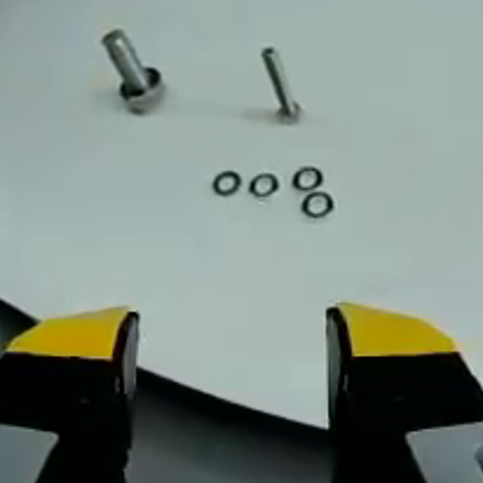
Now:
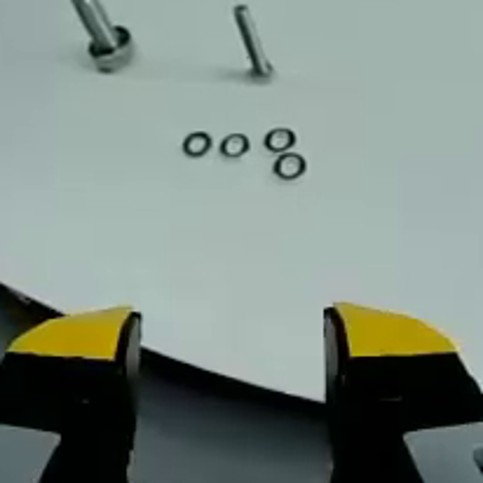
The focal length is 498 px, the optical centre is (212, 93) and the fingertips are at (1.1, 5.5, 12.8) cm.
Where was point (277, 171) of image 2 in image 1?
[305, 209]
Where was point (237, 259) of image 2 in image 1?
[263, 294]
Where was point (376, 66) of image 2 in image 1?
[401, 105]
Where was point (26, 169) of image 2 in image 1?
[58, 207]
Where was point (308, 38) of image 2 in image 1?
[335, 78]
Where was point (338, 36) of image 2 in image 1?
[364, 75]
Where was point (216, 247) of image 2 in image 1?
[243, 283]
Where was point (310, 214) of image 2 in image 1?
[336, 251]
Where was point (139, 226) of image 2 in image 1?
[168, 263]
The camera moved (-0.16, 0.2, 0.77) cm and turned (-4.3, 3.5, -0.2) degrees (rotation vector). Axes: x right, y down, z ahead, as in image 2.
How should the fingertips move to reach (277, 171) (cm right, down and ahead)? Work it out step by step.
In image 1: (305, 209)
Lens distortion: small
Corrected for the turn = (305, 209) rotated by (4.3, -3.5, 0.2) degrees = (272, 170)
Disparity in x = 272 - 277 = -5 px, too small to triangulate
Estimated depth ~ 28.7 cm
Right of the camera = (x - centre x) * depth / focal length = (277 - 212) * 28.7 / 498 = 3.7 cm
Down from the camera = (y - centre y) * depth / focal length = (171 - 93) * 28.7 / 498 = 4.5 cm
From the fingertips = (right, down, depth) - fingertips = (3.7, 4.5, 28.7) - (1.1, 5.5, 12.8) = (2.6, -1.0, 15.9) cm
Between the fingers? no
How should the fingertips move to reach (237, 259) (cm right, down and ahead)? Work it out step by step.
In image 1: (263, 294)
Lens distortion: too large to triangulate
Estimated depth ~ 25.9 cm
Right of the camera ~ 1.4 cm
Down from the camera ~ 9.0 cm
From the fingertips = (right, down, depth) - fingertips = (1.4, 9.0, 25.9) - (1.1, 5.5, 12.8) = (0.3, 3.5, 13.1) cm
Between the fingers? no
